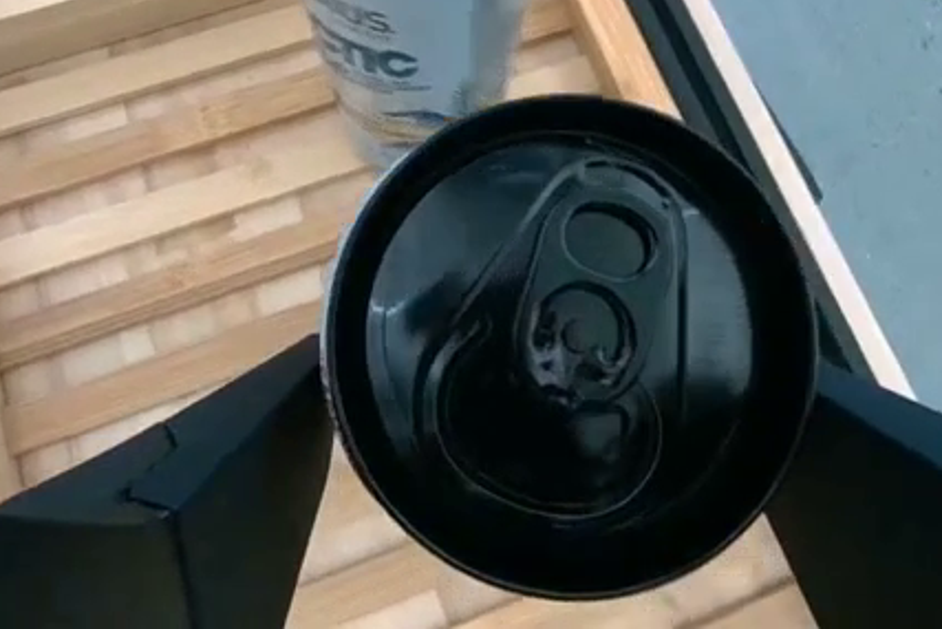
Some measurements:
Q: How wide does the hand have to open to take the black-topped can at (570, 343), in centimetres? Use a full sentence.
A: The true width of the black-topped can at (570, 343) is 5.7 centimetres.
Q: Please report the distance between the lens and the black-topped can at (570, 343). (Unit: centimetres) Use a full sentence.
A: The black-topped can at (570, 343) is at a depth of 8.4 centimetres.
